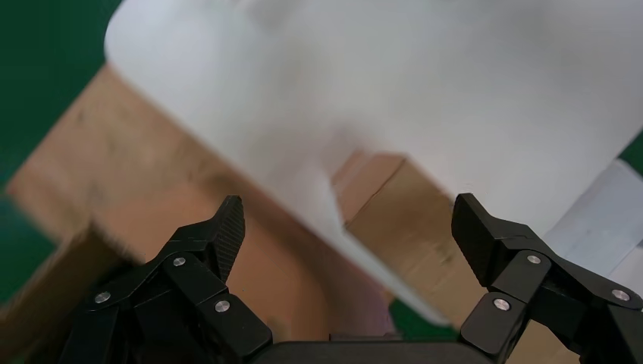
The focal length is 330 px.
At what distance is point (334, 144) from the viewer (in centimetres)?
40.4

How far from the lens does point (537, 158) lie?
41.0 cm

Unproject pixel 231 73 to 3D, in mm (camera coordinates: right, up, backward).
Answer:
(-108, 134, -394)

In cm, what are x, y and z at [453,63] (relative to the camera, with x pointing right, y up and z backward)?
(15.8, 14.8, -39.5)

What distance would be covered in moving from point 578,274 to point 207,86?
1.293 ft

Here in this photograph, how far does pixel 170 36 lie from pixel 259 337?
1.350 feet

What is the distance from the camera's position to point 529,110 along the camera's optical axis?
40.3cm

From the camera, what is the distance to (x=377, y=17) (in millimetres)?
385

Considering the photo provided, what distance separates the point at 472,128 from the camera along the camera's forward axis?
405 mm

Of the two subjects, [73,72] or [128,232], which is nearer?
[128,232]

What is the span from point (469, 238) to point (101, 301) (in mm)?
134

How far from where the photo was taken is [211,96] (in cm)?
39.6

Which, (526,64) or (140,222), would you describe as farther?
(526,64)

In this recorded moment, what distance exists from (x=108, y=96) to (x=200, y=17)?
15.2 centimetres

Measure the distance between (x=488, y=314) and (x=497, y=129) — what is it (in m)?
0.382

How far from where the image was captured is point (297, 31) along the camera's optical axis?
0.389 metres

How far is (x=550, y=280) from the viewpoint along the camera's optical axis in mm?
105

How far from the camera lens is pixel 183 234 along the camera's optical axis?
12.4 centimetres

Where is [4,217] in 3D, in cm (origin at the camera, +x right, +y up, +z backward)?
(-41.1, -4.0, -42.3)

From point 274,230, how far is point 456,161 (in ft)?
0.804
